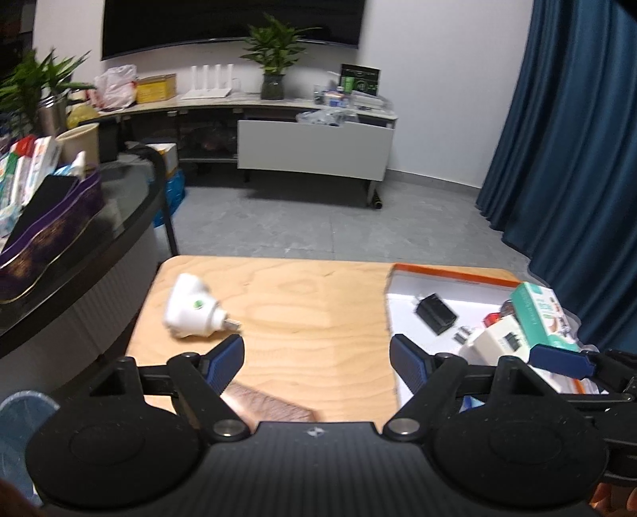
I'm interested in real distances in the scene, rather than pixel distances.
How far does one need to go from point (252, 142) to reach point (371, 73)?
0.694 metres

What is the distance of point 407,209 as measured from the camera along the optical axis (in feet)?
4.708

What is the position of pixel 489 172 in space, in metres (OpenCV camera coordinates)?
(1.002, -0.584, 1.461)

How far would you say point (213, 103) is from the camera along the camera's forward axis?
1058mm

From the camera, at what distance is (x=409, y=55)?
1.160 m

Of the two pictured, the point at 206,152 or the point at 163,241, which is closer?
the point at 163,241

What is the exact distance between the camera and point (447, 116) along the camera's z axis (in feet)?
4.523

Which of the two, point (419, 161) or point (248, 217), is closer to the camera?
point (248, 217)

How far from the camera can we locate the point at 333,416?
24.9 cm

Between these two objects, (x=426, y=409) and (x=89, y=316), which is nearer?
(x=426, y=409)

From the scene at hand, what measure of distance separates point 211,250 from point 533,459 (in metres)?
1.061

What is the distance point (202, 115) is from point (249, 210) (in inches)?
19.41

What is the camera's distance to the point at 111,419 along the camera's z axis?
52 mm

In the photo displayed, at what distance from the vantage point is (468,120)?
1.373 meters

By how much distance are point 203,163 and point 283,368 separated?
1.425m

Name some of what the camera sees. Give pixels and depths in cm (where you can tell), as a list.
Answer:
- curved glass-topped counter (119, 206)
- white panel (314, 148): 108.7 cm
- plastic bag (115, 85): 93.1 cm
- wide dark screen (231, 19)
- potted plant (274, 59): 101.9 cm
- purple tin (51, 226)

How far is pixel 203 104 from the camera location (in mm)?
1041

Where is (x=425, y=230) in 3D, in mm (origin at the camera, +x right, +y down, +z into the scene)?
(498, -197, 1306)
